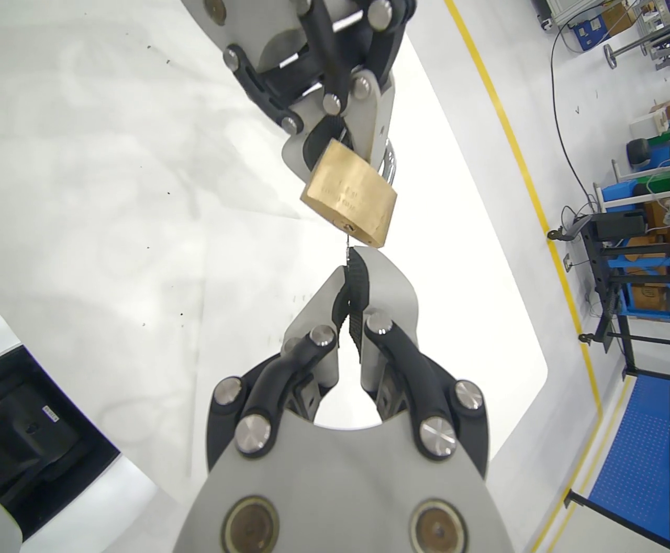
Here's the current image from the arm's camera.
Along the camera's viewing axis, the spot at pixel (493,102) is 60.7 inches out.
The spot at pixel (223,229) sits 10.4 inches from the camera.
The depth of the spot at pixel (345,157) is 5.0 inches.
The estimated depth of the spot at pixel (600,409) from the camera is 85.1 inches.
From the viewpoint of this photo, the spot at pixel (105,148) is 8.7 inches away.
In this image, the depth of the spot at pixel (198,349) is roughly 10.1 inches.
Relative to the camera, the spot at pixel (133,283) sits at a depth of 9.2 inches.
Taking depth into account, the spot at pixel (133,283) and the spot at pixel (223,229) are 4.0 inches apart.
